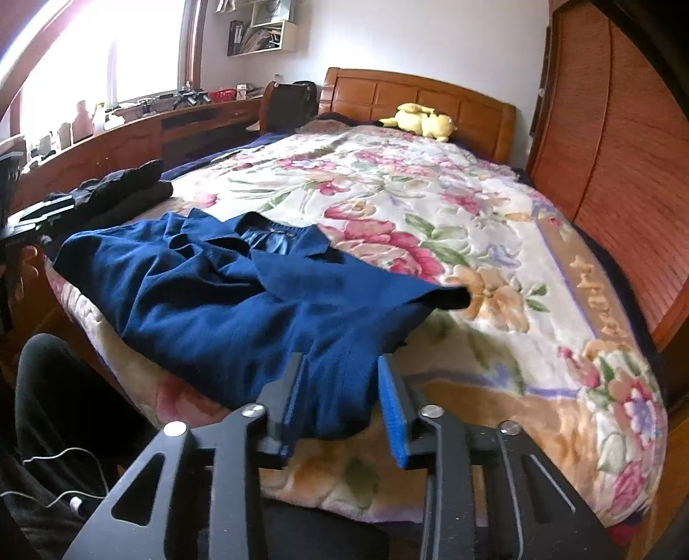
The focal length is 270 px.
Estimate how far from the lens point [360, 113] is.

approximately 1588 millimetres

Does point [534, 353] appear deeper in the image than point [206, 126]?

nope

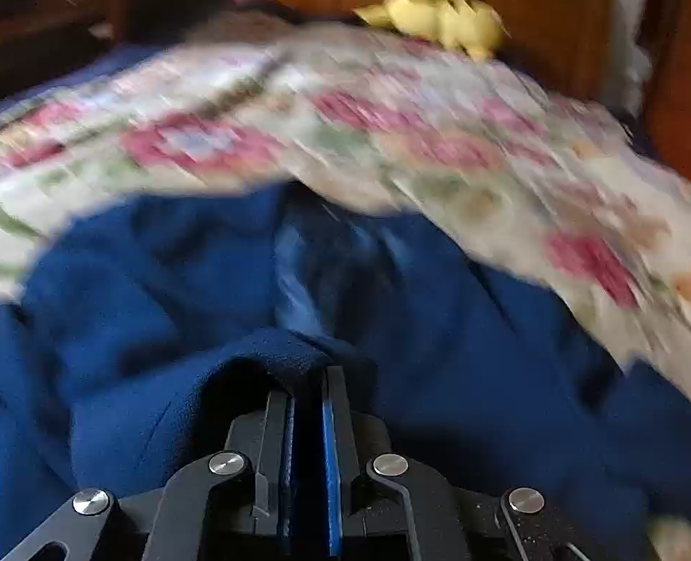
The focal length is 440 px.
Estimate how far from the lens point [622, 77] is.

approximately 1354 millimetres

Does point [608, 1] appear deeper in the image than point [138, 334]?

yep

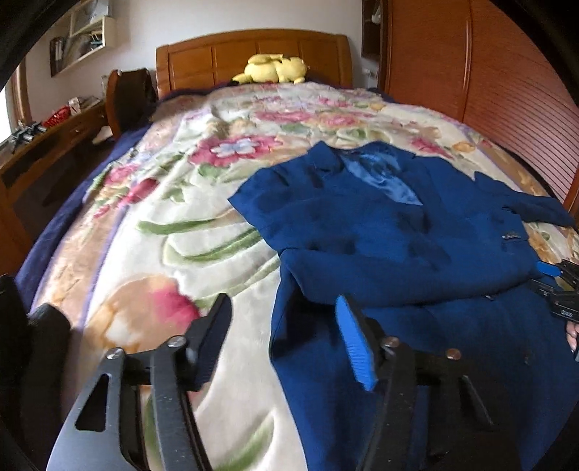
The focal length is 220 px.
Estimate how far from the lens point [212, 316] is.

approximately 88 millimetres

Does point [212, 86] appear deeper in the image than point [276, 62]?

yep

